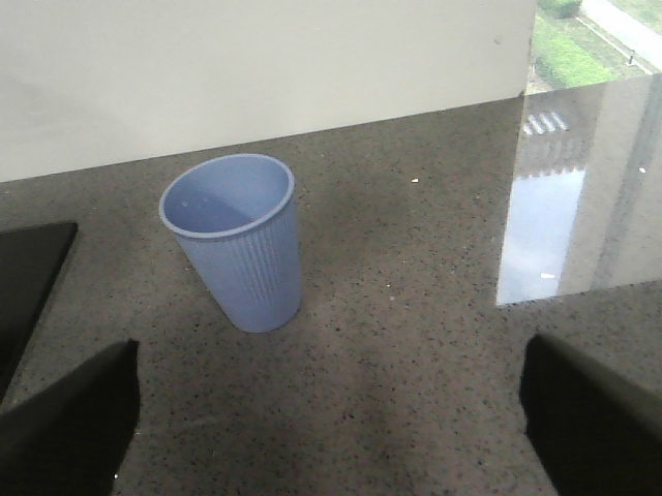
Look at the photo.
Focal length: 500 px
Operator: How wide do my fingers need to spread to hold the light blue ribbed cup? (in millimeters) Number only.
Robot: 71
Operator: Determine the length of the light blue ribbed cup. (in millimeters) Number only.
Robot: 116
